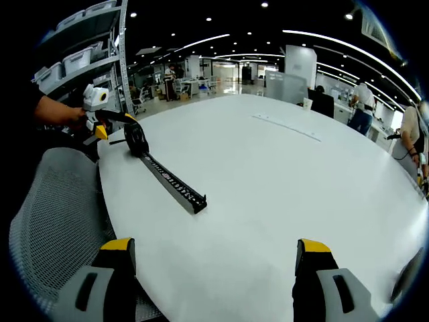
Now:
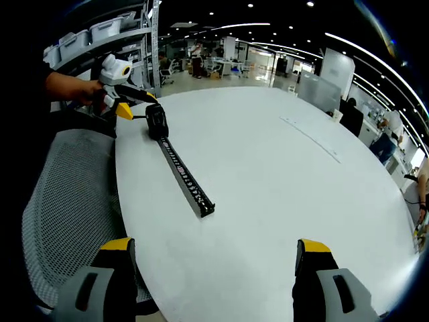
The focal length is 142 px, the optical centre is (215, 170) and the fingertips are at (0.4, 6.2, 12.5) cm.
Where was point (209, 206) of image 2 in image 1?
[200, 200]
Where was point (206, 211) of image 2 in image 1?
[198, 206]
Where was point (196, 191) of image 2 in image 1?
[185, 190]
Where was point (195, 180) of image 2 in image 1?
[182, 181]
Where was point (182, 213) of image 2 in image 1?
[174, 213]
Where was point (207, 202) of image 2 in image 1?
[197, 197]
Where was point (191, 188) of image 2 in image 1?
[179, 188]
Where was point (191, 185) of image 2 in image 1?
[178, 186]
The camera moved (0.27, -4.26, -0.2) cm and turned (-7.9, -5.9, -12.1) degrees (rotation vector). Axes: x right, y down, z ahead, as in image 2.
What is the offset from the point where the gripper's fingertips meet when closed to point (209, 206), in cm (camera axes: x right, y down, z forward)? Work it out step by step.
Match in image 1: (200, 200)
Lens distortion: small
Without the rotation = (200, 200) rotated by (7.9, 5.9, 12.1) degrees = (211, 178)
Parallax in y = 178 - 206 = -28 px
Pixels from centre = 178 - 170 = 8 px
Depth = (focal length * move down - pixels from centre * move ahead) / parallax = (142 * (-4.26) - 8 * (-0.2)) / (-28) = (-604.92 - (-1.6)) / (-28) = -603.32 / (-28) = 21.5 cm
Right of the camera ≈ -1.0 cm
Down from the camera ≈ 5.6 cm
From the fingertips = (right, down, depth) - fingertips = (-1.0, 5.6, 21.5) - (0.4, 6.2, 12.5) = (-1.4, -0.6, 9.0) cm
Between the fingers? no
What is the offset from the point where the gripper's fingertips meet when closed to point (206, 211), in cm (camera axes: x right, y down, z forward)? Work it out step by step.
Match in image 1: (198, 206)
Lens distortion: small
Without the rotation = (198, 206) rotated by (7.9, 5.9, 12.1) degrees = (208, 183)
Parallax in y = 183 - 211 = -28 px
Pixels from centre = 183 - 170 = 13 px
Depth = (focal length * move down - pixels from centre * move ahead) / parallax = (142 * (-4.26) - 13 * (-0.2)) / (-28) = (-604.92 - (-2.6)) / (-28) = -602.32 / (-28) = 21.5 cm
Right of the camera ≈ -1.5 cm
Down from the camera ≈ 6.4 cm
From the fingertips = (right, down, depth) - fingertips = (-1.5, 6.4, 21.5) - (0.4, 6.2, 12.5) = (-1.9, 0.2, 9.0) cm
Between the fingers? no
